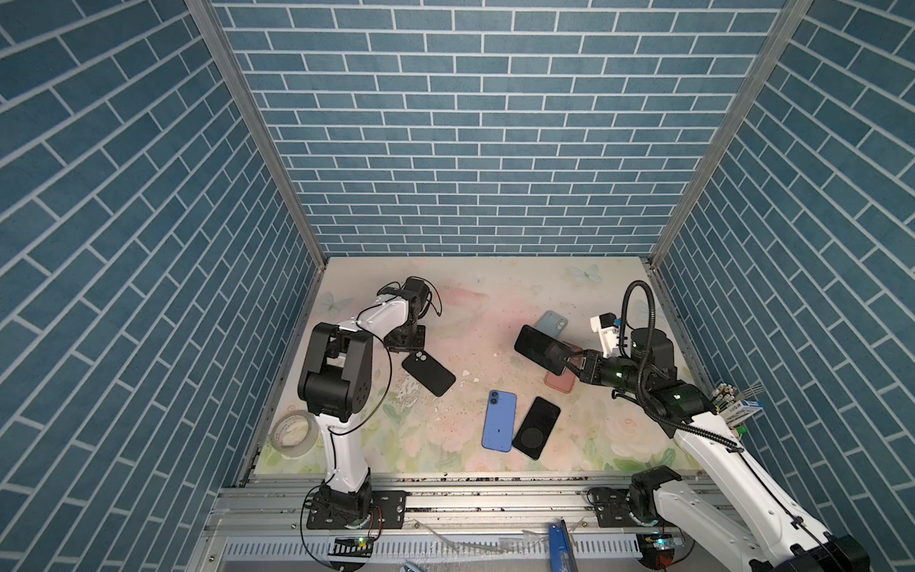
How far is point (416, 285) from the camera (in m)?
0.836
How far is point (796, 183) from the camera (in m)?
0.729
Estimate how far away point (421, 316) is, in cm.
89.1
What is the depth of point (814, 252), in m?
0.688
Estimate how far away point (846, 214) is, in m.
0.627
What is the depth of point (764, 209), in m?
0.799
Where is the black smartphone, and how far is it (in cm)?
(532, 436), 84.9 cm
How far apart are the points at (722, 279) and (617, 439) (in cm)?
51.2
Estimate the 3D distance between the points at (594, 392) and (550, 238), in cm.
52.6
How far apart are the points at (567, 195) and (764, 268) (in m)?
0.527
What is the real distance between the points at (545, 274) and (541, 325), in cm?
21.8
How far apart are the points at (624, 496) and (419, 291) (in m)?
0.642
